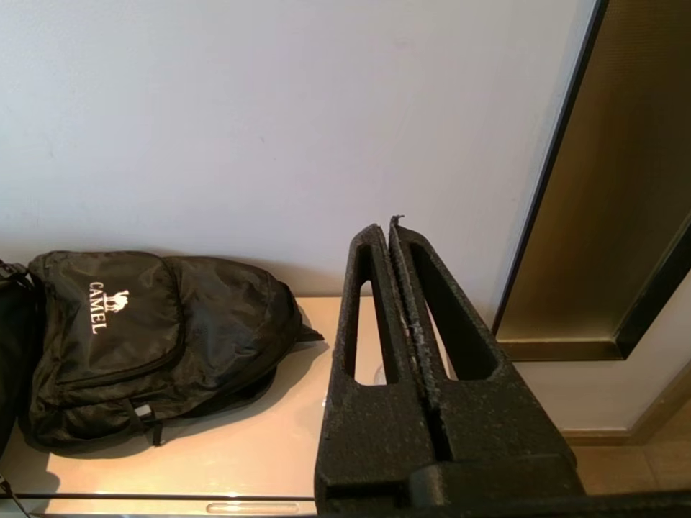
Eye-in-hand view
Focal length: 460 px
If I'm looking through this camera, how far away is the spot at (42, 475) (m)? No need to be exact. It's 0.64 metres away.
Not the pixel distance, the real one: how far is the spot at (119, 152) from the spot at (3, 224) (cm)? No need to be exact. Close to 29 centimetres.
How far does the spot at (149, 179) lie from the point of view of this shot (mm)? Maybe 694 millimetres.
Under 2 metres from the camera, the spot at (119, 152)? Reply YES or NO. YES.
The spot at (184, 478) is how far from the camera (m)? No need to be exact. Approximately 0.65 metres.
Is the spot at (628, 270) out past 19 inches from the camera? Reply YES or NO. YES.
